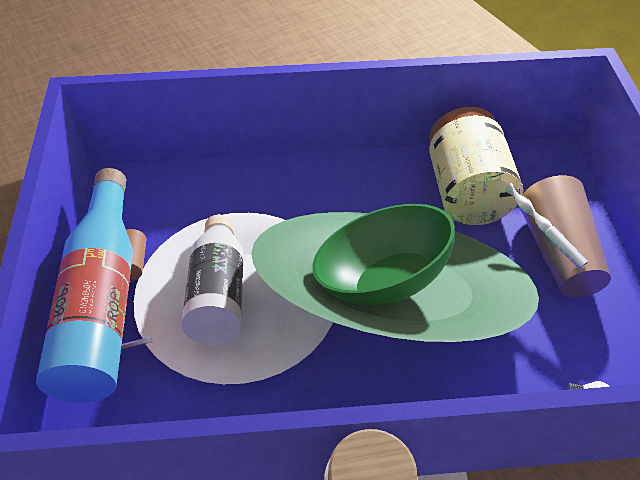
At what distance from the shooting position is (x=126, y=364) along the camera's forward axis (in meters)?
0.621

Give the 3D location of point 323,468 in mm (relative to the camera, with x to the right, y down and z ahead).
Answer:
(3, 180, 527)

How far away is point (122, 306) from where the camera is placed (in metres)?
0.569

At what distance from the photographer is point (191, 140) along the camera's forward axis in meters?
0.764

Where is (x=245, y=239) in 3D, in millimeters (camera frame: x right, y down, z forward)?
(-78, -1, 699)

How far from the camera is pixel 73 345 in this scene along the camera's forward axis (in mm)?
516

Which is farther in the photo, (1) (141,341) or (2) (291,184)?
(2) (291,184)

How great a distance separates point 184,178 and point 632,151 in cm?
48.0

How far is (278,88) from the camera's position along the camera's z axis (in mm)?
716

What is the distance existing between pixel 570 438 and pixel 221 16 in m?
0.738

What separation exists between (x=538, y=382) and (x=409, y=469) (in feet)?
0.746

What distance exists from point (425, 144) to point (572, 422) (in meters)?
0.398

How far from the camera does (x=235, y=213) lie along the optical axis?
0.707 metres

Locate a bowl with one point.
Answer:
(385,254)

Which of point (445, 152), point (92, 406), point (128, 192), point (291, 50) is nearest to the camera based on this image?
point (92, 406)

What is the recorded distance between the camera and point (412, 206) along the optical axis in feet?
1.980

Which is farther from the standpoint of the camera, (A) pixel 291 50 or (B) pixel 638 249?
(A) pixel 291 50

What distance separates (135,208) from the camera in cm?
73.9
